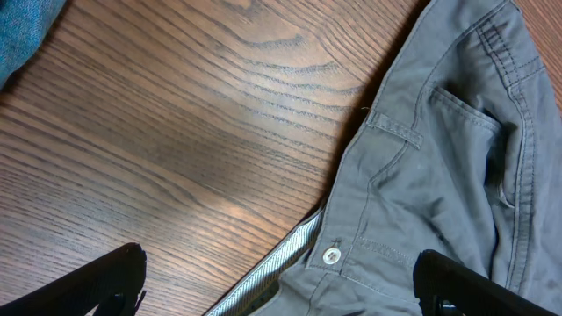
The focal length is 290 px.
You point straight at the blue denim at (28, 16) after moving 5 in left and 3 in up.
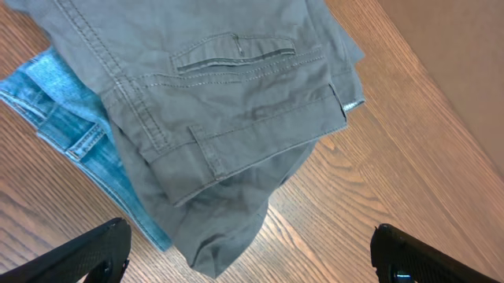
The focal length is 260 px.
You point straight at the denim at (44, 93) after moving 7 in left and 1 in up.
